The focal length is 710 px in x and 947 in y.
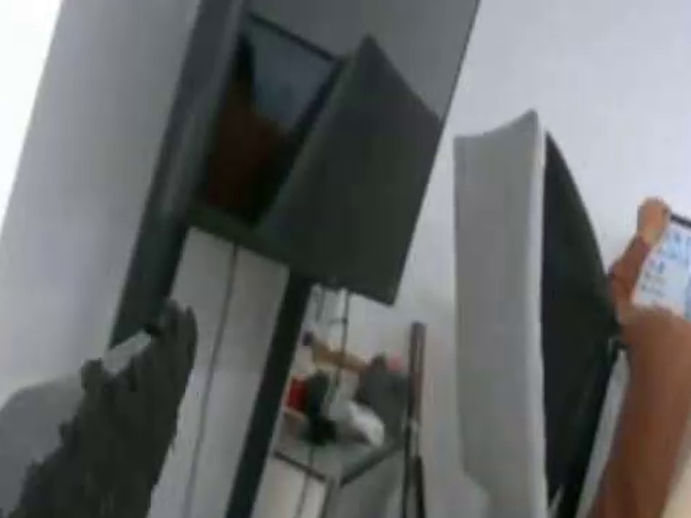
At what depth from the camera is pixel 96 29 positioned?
0.83 meters

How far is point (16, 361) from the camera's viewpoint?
32.76 inches

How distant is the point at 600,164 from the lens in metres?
2.64

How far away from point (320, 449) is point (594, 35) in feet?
5.46

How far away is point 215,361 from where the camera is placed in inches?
46.02

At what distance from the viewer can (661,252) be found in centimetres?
232.4

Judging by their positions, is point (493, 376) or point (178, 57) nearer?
point (178, 57)

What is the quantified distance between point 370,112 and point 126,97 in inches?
13.55

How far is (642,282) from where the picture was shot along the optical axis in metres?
2.32

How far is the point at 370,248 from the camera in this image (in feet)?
4.14

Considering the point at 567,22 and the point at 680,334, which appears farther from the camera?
the point at 567,22

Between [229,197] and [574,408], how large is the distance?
1146 millimetres

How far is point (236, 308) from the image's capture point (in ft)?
3.97

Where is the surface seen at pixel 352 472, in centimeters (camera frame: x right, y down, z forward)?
(2.2, 44.7, 194.5)

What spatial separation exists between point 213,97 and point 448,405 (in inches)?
87.82

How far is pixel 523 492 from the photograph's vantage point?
1.59 m

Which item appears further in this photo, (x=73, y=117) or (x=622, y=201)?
(x=622, y=201)

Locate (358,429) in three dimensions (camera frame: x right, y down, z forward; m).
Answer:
(0.044, 0.398, 2.179)

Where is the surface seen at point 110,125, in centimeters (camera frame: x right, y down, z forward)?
(-27.4, -11.7, 88.5)

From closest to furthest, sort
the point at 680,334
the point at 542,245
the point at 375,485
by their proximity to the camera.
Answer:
1. the point at 542,245
2. the point at 680,334
3. the point at 375,485

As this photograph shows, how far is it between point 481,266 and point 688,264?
1.01m

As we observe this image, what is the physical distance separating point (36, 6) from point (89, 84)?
8.3 cm

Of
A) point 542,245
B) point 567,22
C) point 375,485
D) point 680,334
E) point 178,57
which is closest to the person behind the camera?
point 178,57
